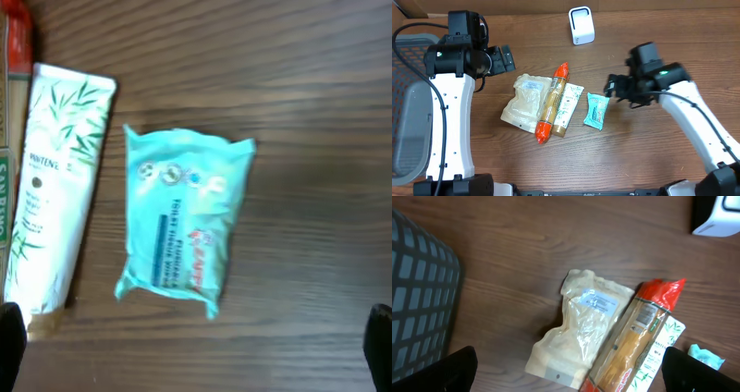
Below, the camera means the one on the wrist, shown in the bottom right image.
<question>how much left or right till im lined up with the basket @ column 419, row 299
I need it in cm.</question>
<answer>18.1 left</answer>
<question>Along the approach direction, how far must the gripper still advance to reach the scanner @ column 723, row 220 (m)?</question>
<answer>0.283</answer>
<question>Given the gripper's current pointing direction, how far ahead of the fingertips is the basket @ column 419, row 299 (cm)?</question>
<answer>11.9</answer>
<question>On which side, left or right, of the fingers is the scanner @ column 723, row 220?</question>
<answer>right</answer>
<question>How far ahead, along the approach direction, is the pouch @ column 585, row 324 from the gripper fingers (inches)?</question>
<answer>8.0</answer>
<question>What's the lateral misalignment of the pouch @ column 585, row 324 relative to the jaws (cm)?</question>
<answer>3.5 right</answer>
